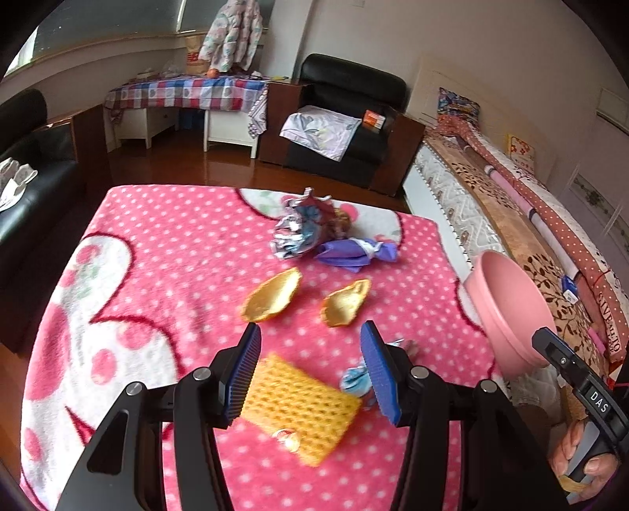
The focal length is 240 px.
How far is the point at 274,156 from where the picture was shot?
4.463ft

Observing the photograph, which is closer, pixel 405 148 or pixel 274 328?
pixel 274 328

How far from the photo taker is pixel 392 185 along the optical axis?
139.8 centimetres

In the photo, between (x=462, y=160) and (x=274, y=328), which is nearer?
(x=274, y=328)

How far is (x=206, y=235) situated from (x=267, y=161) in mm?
1317

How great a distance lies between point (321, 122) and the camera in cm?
117.5

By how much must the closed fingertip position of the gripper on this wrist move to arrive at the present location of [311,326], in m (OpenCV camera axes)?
(-0.001, 0.019, 0.083)

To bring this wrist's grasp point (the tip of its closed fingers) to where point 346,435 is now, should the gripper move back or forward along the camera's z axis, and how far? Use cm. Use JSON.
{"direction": "forward", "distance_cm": 2.1}

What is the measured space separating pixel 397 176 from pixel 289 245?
1.35 metres

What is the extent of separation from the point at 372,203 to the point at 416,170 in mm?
337

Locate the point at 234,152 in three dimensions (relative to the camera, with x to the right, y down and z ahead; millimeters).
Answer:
(-542, -790, 1477)

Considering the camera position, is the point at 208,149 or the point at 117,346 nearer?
the point at 117,346

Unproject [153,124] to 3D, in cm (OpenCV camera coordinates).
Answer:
(-119.0, -105.9, 128.1)

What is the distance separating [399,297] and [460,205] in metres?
0.77

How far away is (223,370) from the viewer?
78 mm

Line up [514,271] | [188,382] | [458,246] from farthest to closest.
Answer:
[458,246]
[514,271]
[188,382]

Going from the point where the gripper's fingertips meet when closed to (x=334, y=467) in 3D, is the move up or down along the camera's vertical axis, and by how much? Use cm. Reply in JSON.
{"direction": "down", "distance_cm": 11.2}

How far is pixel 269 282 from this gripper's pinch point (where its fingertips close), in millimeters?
97

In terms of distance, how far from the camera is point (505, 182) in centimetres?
79.8

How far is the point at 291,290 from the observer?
0.707 feet

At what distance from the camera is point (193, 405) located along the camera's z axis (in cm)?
5.8

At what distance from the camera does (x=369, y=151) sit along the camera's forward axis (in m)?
1.24

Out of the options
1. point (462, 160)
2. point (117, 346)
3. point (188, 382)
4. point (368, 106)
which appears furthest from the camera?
point (368, 106)

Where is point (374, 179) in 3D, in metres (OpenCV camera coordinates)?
(0.378, -0.533, 1.386)

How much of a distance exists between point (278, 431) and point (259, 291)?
0.389 feet

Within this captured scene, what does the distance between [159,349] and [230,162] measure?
1.48m

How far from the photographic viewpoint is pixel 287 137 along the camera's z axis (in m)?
1.21
